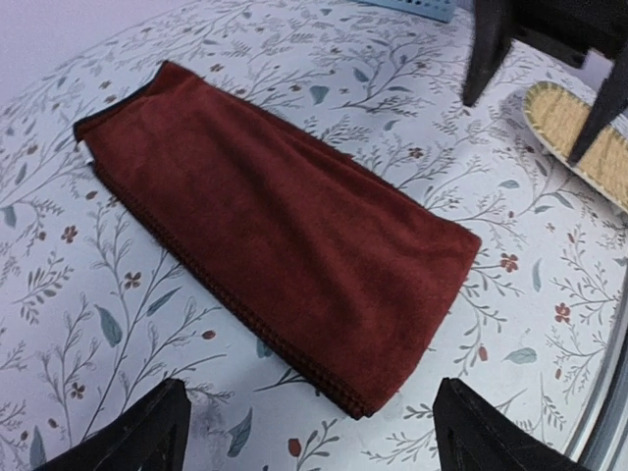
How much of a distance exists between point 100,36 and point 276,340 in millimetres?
509

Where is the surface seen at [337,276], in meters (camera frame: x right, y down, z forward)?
(0.016, 0.028, 0.202)

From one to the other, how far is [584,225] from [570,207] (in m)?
0.023

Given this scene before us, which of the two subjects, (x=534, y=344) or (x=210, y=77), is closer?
(x=534, y=344)

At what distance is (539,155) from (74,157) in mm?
475

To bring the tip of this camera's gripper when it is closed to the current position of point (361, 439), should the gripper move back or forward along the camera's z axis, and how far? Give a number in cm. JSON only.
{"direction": "forward", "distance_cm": 7.1}

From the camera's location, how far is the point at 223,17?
0.415 meters

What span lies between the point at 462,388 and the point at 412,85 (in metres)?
0.332

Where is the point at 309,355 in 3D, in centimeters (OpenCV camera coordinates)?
(-0.1, 7.0, 18.0)

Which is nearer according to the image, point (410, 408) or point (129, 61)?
point (410, 408)

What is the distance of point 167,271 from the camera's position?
0.212 metres

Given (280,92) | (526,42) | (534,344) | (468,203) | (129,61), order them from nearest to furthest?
(526,42), (534,344), (468,203), (280,92), (129,61)

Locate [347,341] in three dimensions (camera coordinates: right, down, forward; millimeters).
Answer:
(21, 64, 185)

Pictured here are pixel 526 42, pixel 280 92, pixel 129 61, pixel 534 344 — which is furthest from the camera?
pixel 129 61

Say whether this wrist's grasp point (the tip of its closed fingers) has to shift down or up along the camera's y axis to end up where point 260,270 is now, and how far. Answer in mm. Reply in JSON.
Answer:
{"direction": "up", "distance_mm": 27}

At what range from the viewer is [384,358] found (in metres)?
0.180

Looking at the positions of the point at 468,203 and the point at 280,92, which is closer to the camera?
the point at 468,203

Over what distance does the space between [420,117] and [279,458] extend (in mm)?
310

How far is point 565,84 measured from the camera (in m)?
0.394

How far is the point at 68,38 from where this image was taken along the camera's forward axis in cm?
34.2

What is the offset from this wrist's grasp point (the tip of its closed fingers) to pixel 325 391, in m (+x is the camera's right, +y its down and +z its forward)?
(0.008, 0.038, 0.079)

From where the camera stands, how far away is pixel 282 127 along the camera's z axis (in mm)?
273

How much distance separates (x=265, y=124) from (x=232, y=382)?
0.643ft

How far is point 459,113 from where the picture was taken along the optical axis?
0.316 metres

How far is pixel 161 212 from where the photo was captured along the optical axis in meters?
0.221

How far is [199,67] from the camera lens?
13.34 inches

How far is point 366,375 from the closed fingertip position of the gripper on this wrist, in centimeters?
9.1
